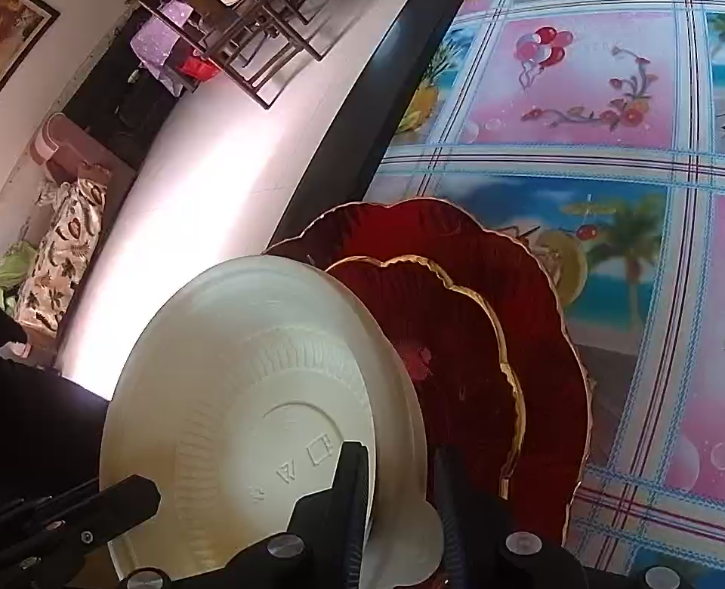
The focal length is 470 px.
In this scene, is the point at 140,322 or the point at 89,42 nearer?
the point at 140,322

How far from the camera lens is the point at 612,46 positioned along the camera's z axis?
0.22 metres

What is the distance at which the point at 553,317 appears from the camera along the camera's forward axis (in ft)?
0.44

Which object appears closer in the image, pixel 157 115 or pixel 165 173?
pixel 165 173

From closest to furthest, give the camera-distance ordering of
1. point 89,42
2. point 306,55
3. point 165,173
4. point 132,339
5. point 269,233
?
point 269,233
point 132,339
point 306,55
point 165,173
point 89,42

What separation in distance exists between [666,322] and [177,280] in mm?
2155

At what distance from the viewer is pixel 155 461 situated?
0.589 feet

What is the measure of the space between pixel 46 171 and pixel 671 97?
4488mm

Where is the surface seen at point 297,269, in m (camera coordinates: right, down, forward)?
(-0.021, -0.008, 0.148)

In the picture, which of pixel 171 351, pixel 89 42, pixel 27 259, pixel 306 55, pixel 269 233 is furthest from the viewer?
pixel 89 42

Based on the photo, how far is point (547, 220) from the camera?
0.20 metres

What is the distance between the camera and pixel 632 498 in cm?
13.0

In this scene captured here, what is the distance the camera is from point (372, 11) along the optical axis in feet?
7.23

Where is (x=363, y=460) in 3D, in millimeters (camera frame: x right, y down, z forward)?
(0, 40, 106)

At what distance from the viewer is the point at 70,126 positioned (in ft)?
9.37

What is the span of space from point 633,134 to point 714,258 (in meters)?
0.08

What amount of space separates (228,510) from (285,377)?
2.53 inches

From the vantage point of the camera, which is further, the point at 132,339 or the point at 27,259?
the point at 27,259

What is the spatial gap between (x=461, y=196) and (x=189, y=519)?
20.6cm

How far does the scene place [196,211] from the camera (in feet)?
7.39

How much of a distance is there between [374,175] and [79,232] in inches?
137.95

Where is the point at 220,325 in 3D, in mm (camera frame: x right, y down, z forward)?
(-58, 12, 182)

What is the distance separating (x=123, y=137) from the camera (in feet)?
10.78
